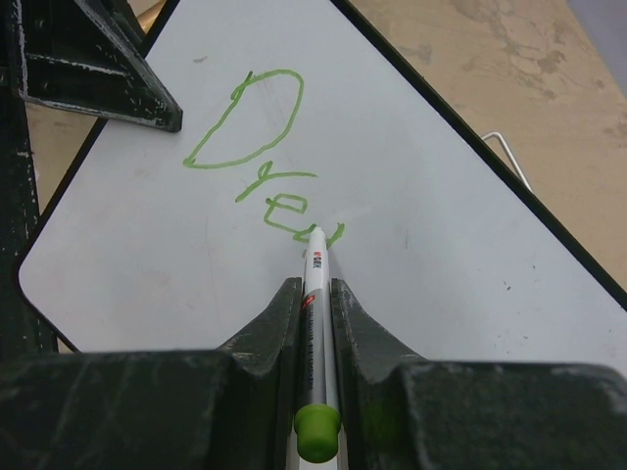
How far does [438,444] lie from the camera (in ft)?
0.101

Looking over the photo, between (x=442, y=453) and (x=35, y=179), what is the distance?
452mm

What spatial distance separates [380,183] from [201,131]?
0.100 m

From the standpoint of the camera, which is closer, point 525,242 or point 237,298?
point 525,242

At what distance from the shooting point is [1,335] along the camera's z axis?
12.70 inches

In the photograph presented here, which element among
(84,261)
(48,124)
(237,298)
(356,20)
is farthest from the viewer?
(48,124)

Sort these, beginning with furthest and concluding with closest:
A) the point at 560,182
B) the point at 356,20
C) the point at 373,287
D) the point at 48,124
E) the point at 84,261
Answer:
the point at 560,182 > the point at 48,124 > the point at 84,261 > the point at 373,287 > the point at 356,20

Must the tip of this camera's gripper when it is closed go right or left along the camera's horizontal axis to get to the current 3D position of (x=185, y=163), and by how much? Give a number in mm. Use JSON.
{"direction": "left", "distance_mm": 75}

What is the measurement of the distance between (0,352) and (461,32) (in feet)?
1.986

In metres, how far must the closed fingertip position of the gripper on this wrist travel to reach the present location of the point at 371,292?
0.064

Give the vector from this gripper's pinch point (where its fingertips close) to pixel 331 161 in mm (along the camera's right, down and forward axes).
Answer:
(7, -58, 44)

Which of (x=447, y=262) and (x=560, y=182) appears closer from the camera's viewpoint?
(x=447, y=262)

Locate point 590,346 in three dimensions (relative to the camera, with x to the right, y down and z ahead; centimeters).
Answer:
(13.2, 5.1, 18.7)

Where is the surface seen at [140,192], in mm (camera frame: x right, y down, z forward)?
(-107, -29, 228)

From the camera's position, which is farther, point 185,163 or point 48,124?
point 48,124

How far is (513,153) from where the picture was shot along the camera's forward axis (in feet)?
1.465

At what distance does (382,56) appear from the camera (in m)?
0.176

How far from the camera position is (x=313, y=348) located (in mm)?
101

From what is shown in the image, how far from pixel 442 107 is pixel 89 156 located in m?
0.203

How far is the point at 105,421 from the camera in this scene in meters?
0.031

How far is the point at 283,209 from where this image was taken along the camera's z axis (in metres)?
0.207

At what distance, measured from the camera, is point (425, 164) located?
18.3cm

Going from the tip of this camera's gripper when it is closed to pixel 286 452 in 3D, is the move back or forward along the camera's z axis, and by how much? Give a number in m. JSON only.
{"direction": "back", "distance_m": 0.075}

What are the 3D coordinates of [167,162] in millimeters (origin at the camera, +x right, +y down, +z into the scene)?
(-88, -45, 218)

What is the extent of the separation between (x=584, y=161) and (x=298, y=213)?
419 millimetres

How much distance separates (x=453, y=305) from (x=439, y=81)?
0.360 meters

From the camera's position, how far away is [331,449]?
0.078 meters
